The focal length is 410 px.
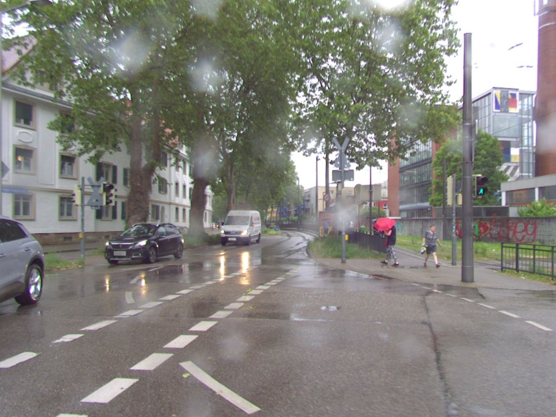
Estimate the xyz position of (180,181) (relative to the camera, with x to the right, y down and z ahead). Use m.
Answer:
(-12.02, -3.18, 52.63)

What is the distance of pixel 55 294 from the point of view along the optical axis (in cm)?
913

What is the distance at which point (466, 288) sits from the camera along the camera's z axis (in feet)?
34.5

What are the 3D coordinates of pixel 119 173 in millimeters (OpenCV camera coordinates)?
(-13683, -2974, 37465)

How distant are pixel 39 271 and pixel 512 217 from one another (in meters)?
26.4

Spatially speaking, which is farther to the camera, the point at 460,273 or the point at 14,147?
the point at 14,147

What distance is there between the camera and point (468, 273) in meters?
12.7

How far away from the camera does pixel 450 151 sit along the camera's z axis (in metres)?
47.8

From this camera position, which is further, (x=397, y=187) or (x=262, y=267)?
(x=397, y=187)

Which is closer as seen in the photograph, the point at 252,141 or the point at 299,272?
the point at 299,272

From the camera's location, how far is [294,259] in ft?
63.6

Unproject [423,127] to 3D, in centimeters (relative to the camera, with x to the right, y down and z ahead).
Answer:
(681, -368, 1881)

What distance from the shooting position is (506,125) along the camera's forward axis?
4835 centimetres

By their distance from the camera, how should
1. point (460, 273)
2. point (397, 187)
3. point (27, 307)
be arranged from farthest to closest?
point (397, 187) > point (460, 273) > point (27, 307)

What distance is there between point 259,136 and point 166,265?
712 inches

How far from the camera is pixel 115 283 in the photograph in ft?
51.1

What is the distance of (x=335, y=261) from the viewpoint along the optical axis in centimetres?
1754

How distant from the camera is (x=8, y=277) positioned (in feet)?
23.1

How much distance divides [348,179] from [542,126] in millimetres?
47606

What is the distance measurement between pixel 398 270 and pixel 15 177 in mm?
25754

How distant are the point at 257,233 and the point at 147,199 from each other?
466 inches

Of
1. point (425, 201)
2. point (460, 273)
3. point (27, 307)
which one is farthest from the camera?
point (425, 201)

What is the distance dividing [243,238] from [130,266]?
46.1 ft
